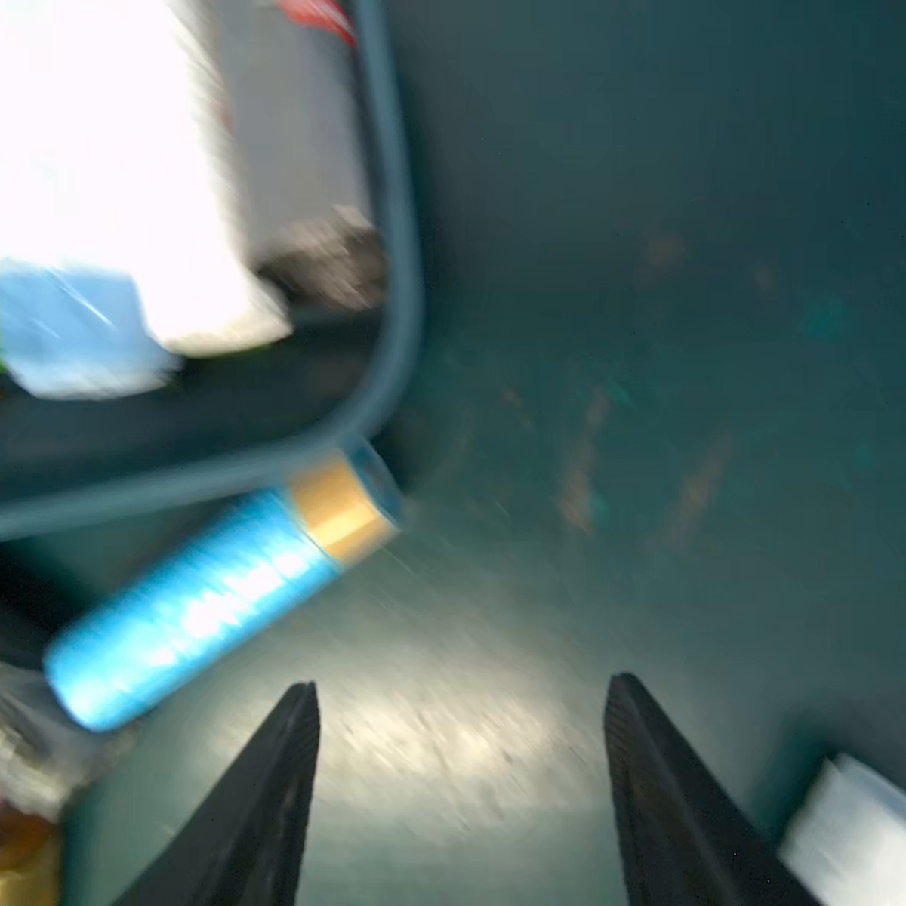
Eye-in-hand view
Prompt: how long is the blue roll near (287, 539)
Round it. Tell me briefly.
Response: around 16 centimeters

Prompt: Planning a pinch grasp on the blue roll near (287, 539): how wide is it? Round it. Tell me briefly.
Response: Looks like 4 centimeters.

Prompt: I want to know how far the white roll near (871, 851) is from the camera. Round it. Tell me briefly.
Response: Maybe 17 centimeters.

